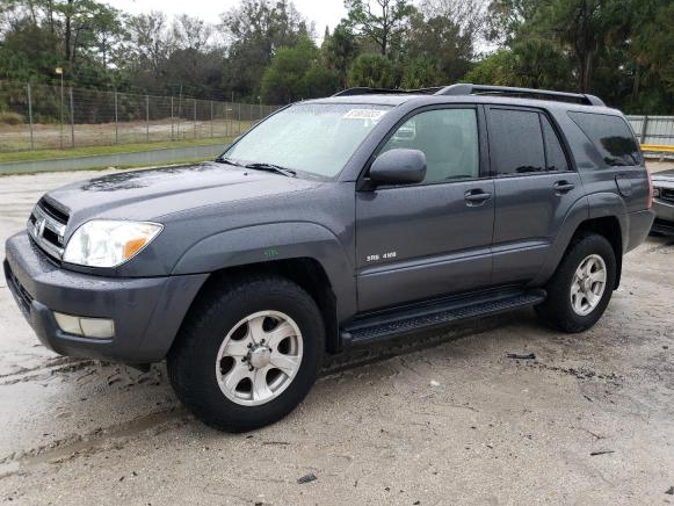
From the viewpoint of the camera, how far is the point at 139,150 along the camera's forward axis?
23.5 meters

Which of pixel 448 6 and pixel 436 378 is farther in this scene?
pixel 448 6

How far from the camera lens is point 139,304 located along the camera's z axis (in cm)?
273

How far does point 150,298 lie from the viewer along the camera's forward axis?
9.02 ft

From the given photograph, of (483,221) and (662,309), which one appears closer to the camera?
(483,221)

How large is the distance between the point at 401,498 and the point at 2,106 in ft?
78.1

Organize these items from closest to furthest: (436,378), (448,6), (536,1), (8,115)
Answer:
(436,378) < (8,115) < (536,1) < (448,6)

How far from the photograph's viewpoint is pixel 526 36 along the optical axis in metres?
45.3

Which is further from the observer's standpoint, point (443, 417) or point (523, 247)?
point (523, 247)

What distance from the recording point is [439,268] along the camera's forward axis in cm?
378

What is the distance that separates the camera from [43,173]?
16.2 meters

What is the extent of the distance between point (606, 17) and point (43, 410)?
143 ft

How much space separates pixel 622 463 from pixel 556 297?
5.92 ft

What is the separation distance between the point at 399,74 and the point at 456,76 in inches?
631

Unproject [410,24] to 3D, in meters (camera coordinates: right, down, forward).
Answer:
(8.64, -26.97, 71.66)

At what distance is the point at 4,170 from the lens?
1640 cm

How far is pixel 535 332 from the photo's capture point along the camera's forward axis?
488 cm

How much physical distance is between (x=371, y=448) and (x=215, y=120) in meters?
30.2

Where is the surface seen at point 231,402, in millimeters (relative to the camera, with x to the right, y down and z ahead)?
(-537, 757, 3068)

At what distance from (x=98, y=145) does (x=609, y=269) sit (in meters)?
22.0

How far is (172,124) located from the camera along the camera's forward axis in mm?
27631

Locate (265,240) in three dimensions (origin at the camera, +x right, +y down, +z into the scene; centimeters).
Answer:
(-36, -6, 303)

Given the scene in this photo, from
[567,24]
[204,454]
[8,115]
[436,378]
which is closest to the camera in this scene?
[204,454]
